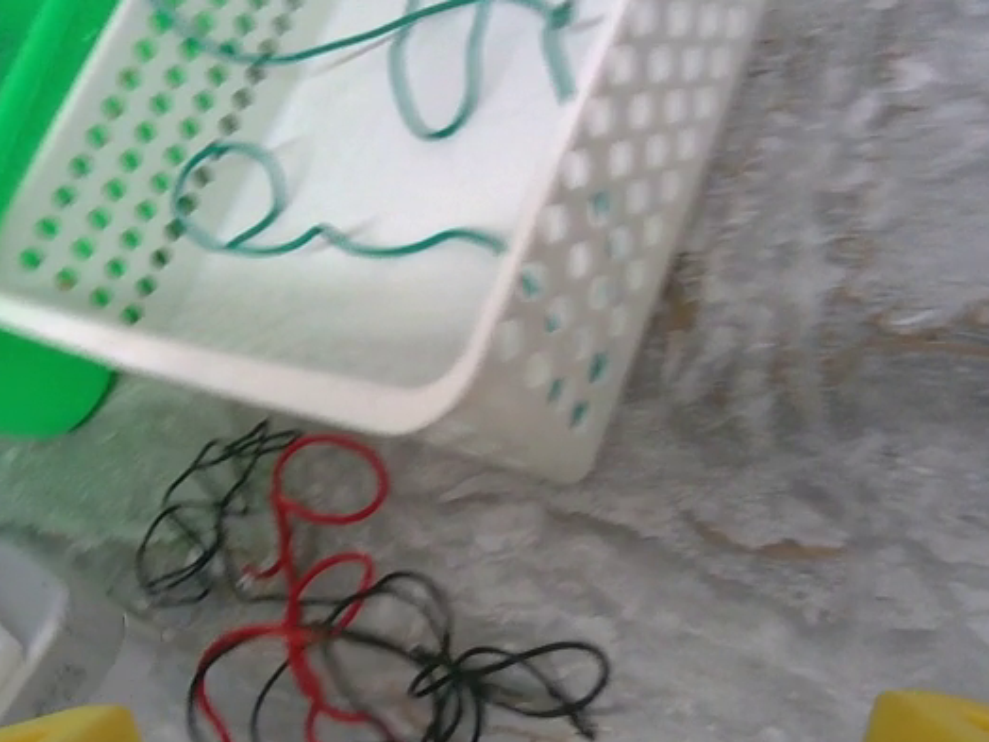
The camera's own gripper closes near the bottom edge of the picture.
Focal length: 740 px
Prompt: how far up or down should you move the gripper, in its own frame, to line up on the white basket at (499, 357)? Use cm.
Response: 2.4 up

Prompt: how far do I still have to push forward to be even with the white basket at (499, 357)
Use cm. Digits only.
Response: 7.9

